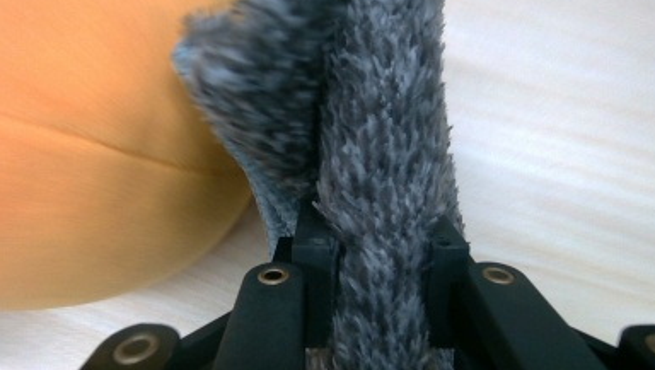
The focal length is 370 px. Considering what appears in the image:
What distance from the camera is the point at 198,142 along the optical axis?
87mm

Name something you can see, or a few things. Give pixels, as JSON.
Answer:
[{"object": "orange plush", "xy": [81, 183]}]

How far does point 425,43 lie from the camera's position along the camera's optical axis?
7.3 centimetres

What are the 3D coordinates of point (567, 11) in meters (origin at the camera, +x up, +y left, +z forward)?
(0.089, -0.122, 0.188)

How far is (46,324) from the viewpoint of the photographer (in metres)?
0.14

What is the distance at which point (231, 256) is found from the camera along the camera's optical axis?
14.6 centimetres

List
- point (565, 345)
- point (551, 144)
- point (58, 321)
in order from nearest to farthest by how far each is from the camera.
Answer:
point (565, 345), point (58, 321), point (551, 144)

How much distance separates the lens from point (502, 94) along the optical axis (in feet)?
0.56

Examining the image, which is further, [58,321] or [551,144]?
[551,144]

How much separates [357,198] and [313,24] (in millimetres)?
34

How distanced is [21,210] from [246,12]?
0.07m

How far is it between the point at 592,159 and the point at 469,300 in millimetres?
136

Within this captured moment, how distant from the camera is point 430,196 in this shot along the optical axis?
7.7cm

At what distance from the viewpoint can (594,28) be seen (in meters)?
0.18

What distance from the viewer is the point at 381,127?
72 millimetres

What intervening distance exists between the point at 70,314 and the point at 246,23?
0.13 metres

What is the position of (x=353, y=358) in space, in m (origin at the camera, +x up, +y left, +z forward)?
(-0.035, -0.005, 0.073)

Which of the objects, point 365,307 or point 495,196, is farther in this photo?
point 495,196
